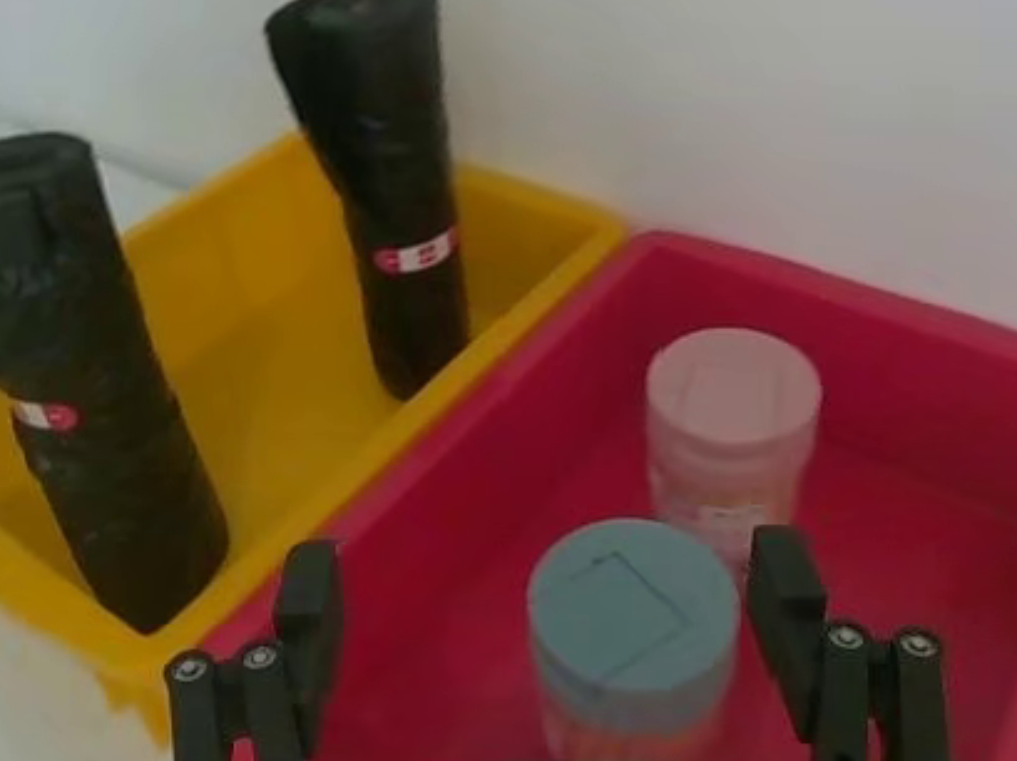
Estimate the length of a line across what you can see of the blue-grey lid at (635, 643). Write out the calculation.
Real span ≈ 5.0 cm
Opposite edges: (635, 521), (635, 732)
Span in pixels = 732 - 521 = 211 px
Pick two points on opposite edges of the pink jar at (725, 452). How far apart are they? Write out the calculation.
Real span ≈ 4.5 cm
Opposite edges: (650, 452), (809, 452)
Span in pixels = 809 - 650 = 159 px
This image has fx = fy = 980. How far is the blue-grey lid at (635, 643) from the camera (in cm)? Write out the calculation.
Depth = focal length × real span / span in pixels = 980 × 5.0 / 211 = 23.2 cm
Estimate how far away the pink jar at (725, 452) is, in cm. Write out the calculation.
Depth = focal length × real span / span in pixels = 980 × 4.5 / 159 = 27.7 cm
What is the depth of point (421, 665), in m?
0.309
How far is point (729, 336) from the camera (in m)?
0.299
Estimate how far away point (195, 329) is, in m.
0.436
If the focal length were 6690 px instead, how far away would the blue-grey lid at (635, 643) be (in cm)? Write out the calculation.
Depth = focal length × real span / span in pixels = 6690 × 5.0 / 211 = 158.5 cm
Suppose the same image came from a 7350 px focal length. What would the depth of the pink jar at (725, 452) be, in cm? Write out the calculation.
Depth = focal length × real span / span in pixels = 7350 × 4.5 / 159 = 208.0 cm
